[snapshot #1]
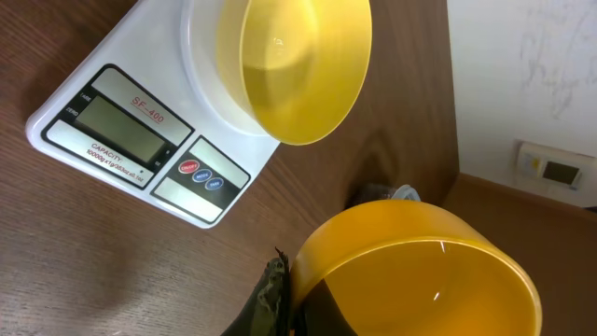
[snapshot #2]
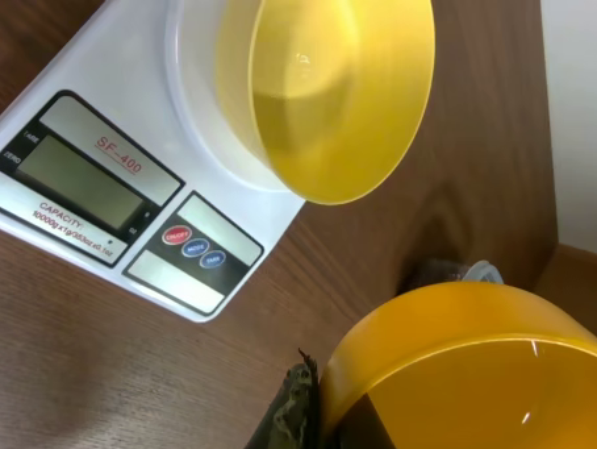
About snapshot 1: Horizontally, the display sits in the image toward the left.
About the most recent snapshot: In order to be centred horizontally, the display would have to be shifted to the right.
